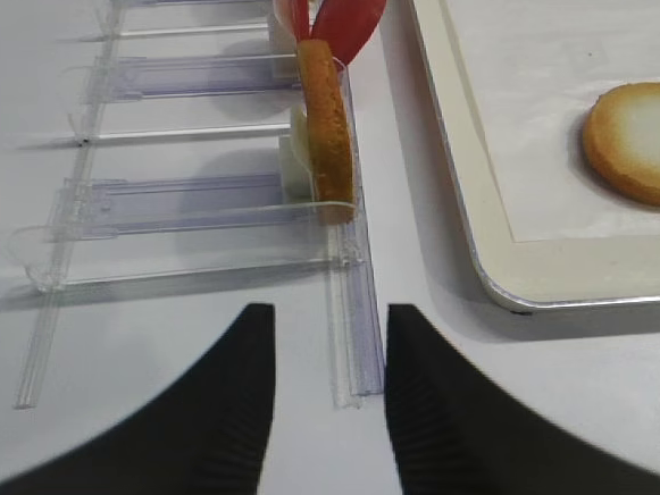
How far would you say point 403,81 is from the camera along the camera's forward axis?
39.6 centimetres

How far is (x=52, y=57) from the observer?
416 millimetres

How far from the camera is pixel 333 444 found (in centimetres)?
27.1

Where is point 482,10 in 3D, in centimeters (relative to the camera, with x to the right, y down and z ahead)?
(12.0, -18.7, 43.2)

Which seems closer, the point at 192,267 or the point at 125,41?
the point at 192,267

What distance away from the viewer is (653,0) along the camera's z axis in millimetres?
435

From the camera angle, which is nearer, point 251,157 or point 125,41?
point 251,157

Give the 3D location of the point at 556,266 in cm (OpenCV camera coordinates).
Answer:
(12.7, 1.0, 31.5)

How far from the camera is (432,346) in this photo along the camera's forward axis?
97 millimetres

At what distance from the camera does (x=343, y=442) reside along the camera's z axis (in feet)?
0.891

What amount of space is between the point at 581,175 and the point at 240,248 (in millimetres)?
215

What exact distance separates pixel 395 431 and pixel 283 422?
177mm

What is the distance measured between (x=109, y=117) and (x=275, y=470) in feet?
0.851

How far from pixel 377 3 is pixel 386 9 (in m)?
0.112

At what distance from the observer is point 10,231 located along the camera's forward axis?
0.336 meters

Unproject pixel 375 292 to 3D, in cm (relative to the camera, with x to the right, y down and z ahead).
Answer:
(2.5, 2.5, 31.1)

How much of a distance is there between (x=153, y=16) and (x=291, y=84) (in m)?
0.139

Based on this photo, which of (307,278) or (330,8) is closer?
(307,278)

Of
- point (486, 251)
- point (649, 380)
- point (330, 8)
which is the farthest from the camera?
point (330, 8)

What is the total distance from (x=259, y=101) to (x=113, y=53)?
0.414ft

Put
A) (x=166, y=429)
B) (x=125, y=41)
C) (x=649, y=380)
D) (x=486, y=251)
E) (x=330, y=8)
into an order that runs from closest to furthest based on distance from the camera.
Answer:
1. (x=166, y=429)
2. (x=649, y=380)
3. (x=486, y=251)
4. (x=330, y=8)
5. (x=125, y=41)

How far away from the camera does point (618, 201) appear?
0.337 meters

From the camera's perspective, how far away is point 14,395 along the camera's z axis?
11.26 inches
